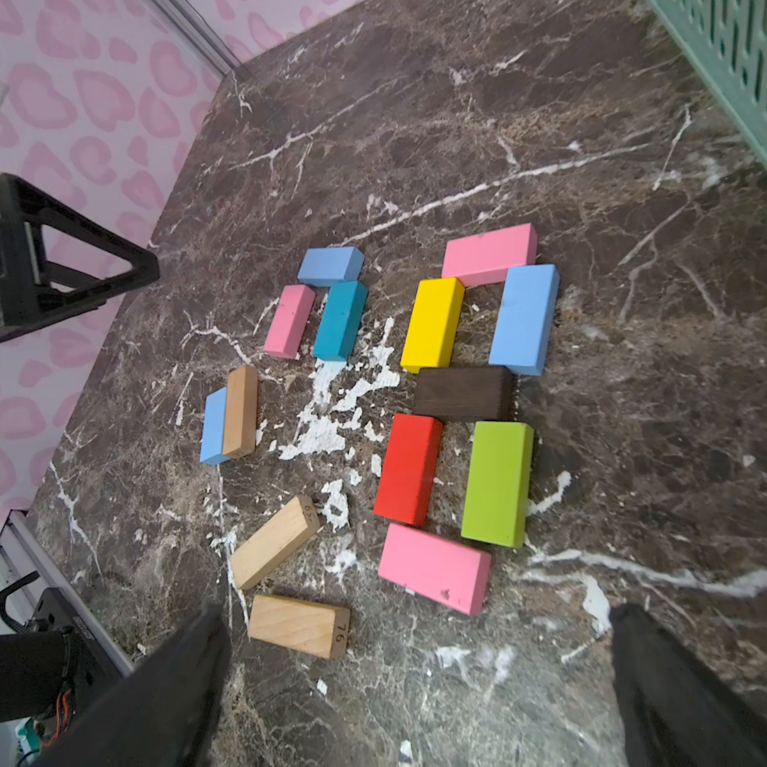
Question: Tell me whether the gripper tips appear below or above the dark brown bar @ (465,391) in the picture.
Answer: Below.

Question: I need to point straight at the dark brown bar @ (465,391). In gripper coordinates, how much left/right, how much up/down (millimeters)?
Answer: Right: 28 millimeters, then down: 30 millimeters.

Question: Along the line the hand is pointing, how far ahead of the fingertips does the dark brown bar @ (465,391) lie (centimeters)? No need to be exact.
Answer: Approx. 17 centimeters.

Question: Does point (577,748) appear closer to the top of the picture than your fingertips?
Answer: No.

